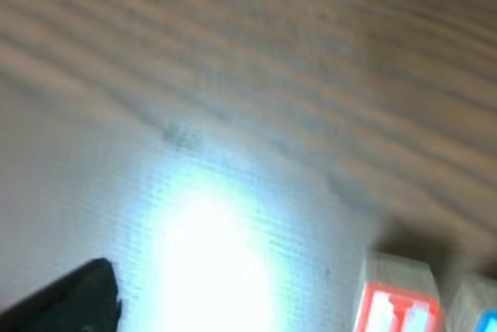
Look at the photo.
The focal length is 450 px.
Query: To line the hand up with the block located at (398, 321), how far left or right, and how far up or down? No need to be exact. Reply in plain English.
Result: Slide 1 in right and 3 in down.
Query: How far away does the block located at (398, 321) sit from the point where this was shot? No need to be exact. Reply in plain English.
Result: Looks like 7 in.
